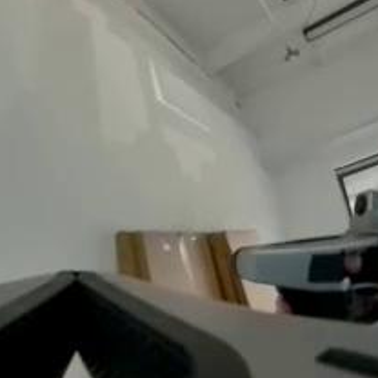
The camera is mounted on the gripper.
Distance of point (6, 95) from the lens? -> approximately 82 cm
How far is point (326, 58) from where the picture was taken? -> approximately 382 cm
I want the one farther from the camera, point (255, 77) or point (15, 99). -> point (255, 77)
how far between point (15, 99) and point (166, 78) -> approximately 140 cm
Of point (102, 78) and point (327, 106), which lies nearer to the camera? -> point (102, 78)
